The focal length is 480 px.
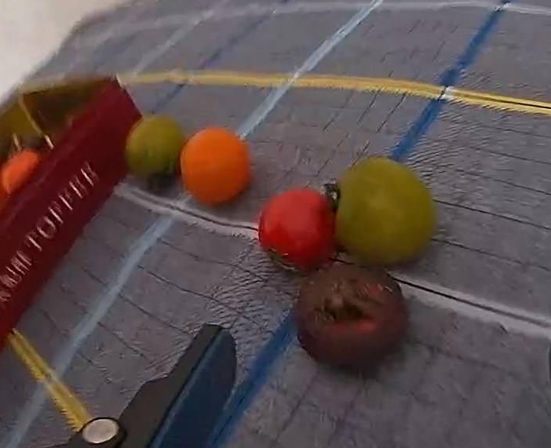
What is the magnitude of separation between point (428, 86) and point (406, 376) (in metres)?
0.156

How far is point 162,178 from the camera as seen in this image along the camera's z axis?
271 millimetres

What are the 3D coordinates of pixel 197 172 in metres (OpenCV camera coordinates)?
(-0.036, -0.023, 0.218)

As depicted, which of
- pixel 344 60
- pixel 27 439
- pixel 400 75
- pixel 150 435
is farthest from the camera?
pixel 344 60

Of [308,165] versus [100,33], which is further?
[100,33]

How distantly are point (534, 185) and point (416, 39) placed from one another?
5.76 inches

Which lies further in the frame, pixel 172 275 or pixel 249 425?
pixel 172 275

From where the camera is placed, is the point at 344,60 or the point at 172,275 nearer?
the point at 172,275

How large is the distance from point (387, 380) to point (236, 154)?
122 mm

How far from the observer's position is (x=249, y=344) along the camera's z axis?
17.1 cm

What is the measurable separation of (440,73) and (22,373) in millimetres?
268

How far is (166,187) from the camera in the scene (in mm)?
262

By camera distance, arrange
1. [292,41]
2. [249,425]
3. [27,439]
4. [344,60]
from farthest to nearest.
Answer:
[292,41], [344,60], [27,439], [249,425]

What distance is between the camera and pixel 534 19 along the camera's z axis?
242 millimetres

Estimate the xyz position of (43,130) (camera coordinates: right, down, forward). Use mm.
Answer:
(-214, -78, 395)

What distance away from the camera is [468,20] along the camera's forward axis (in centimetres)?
26.6

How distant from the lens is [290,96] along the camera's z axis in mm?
278

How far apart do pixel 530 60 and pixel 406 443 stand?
20.1cm

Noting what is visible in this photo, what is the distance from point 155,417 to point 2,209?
195 mm

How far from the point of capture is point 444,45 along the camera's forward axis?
25.5cm

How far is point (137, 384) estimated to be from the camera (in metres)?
0.178

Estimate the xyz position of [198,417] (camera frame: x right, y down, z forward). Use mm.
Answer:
(-17, 39, 93)

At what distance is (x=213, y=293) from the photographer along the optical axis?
196mm
